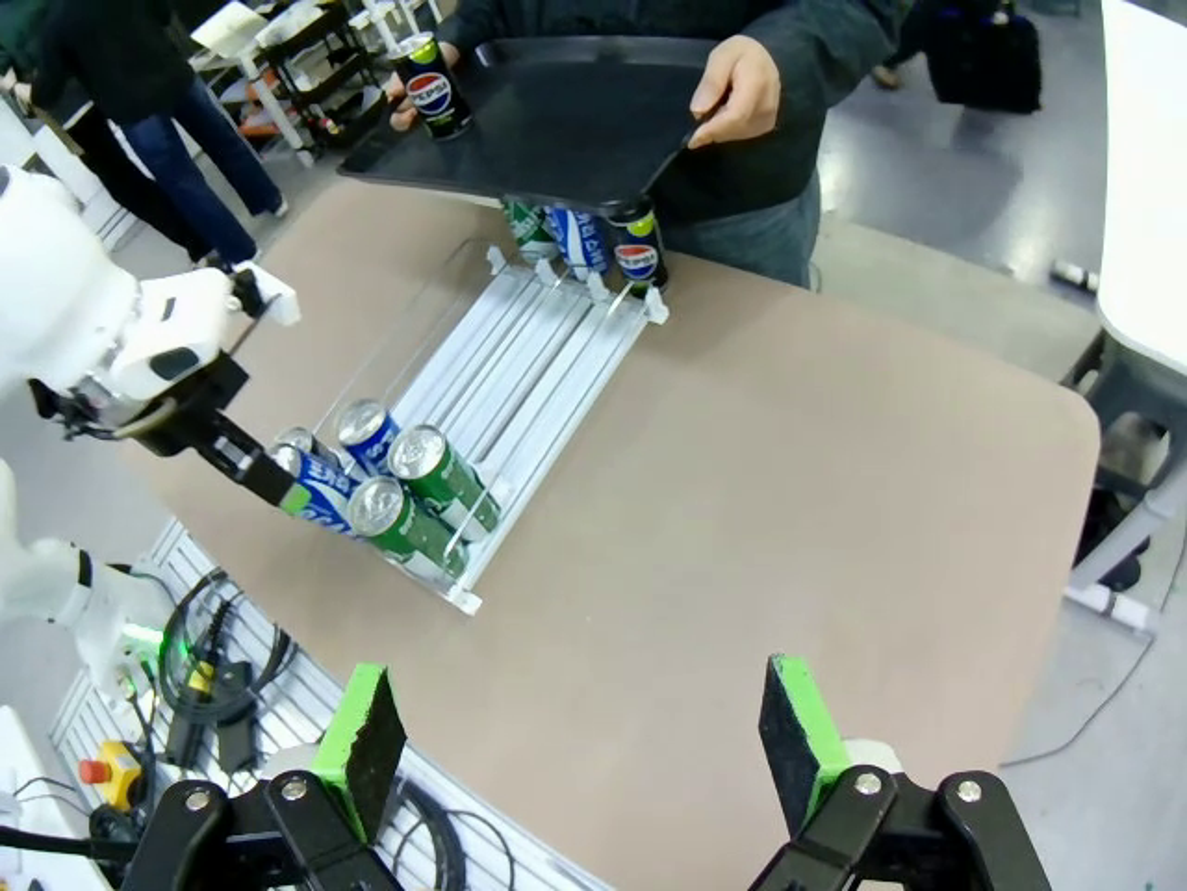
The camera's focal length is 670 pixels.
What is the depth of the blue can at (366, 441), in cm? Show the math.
Real size ≈ 4.5 cm
Edges: (352, 454), (392, 420)
Size in the image = √((392 − 352)² + (454 − 420)²) = 52 px
Distance from the camera = focal length × real size / size in the image = 670 × 4.5 / 52 = 58.0 cm
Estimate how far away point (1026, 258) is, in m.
1.68
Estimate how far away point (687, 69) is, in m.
0.57
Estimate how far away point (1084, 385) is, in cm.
143.6
